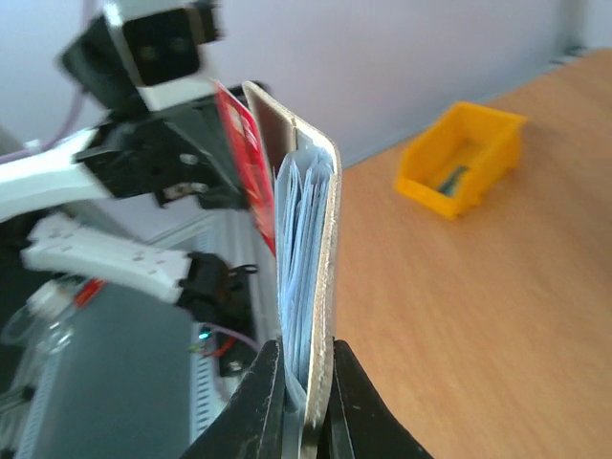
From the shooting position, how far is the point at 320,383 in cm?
8.0

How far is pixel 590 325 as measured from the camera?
42.2 cm

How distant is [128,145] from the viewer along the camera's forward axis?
0.241 meters

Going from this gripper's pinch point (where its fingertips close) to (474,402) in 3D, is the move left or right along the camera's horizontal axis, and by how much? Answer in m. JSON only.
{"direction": "right", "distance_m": 0.195}

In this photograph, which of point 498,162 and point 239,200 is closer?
point 239,200

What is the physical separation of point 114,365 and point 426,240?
0.608 meters

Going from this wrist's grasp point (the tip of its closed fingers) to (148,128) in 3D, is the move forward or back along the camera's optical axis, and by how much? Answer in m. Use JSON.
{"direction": "forward", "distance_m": 0.137}

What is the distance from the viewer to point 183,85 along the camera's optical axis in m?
0.237

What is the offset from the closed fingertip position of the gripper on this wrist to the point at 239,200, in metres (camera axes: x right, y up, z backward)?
(-0.034, 0.048, -0.102)

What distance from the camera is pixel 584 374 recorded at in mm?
397

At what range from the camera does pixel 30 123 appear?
0.658m

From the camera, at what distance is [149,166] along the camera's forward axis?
0.822 feet

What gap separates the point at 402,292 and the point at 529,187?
25.0 centimetres

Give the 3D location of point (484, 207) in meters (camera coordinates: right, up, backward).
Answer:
(0.277, 0.029, -0.573)

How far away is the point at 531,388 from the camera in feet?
1.344

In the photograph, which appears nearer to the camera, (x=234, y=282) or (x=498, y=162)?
(x=498, y=162)

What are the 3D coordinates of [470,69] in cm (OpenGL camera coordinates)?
(32.8, 30.8, -73.0)

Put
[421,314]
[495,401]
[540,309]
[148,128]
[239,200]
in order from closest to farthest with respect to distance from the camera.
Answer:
[239,200], [148,128], [495,401], [540,309], [421,314]

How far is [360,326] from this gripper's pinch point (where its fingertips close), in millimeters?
468

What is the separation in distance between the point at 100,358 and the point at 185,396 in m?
0.248

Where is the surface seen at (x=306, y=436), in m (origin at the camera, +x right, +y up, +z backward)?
(0.001, -0.042, -0.074)

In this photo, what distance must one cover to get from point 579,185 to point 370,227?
0.307 meters

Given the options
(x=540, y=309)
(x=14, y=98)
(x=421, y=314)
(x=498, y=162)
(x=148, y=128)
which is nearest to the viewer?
(x=148, y=128)

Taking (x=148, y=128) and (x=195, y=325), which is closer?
(x=148, y=128)

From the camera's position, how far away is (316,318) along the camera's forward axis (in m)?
0.086

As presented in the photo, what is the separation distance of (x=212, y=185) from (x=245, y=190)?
0.061m

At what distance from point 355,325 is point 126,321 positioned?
19.14 inches
